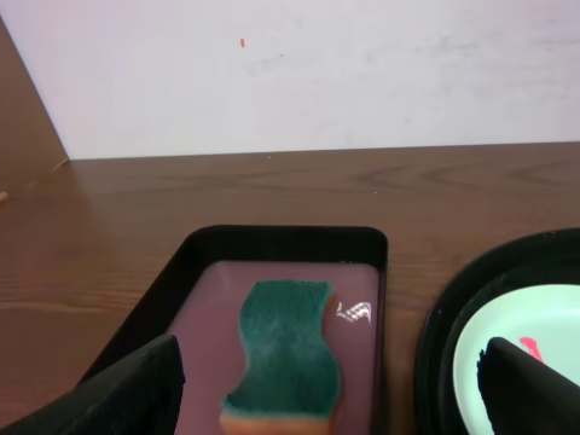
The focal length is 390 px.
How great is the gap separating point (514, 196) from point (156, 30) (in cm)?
50.8

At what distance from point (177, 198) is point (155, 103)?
0.168m

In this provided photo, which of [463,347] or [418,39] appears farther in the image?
[418,39]

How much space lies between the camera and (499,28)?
0.469 m

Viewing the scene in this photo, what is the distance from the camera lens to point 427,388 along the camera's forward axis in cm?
24.8

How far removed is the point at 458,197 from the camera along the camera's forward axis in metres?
0.447

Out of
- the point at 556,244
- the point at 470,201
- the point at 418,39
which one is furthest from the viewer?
the point at 418,39

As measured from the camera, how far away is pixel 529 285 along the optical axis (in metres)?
0.309

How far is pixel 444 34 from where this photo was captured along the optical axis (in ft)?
1.579

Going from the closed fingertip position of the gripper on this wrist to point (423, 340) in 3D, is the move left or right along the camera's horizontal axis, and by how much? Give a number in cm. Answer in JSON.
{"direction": "right", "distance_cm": 8.8}

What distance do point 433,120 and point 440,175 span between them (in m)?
0.097

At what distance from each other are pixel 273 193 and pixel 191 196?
0.113 meters

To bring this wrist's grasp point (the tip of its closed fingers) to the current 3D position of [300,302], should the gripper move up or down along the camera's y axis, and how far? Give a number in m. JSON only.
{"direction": "down", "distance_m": 0.031}

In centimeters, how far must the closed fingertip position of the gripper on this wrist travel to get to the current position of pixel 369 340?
21.5

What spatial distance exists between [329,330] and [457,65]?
15.61 inches

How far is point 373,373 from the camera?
10.59 inches

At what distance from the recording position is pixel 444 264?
357 mm

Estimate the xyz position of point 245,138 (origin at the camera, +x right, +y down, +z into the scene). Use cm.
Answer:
(-6.5, -12.1, 61.0)

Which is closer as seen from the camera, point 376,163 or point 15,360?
point 15,360

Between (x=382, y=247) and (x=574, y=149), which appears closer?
(x=382, y=247)

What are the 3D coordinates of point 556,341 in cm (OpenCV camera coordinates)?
(19.0, 8.9, 25.9)

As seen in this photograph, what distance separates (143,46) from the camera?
0.565 metres

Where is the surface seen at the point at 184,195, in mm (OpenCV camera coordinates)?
(-141, -30, 550)

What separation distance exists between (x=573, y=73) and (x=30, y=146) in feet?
2.599

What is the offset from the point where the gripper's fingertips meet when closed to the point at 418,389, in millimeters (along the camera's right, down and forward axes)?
(75, 78, 152)

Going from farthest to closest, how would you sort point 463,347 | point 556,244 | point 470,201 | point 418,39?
point 418,39, point 470,201, point 556,244, point 463,347

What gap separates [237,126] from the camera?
602mm
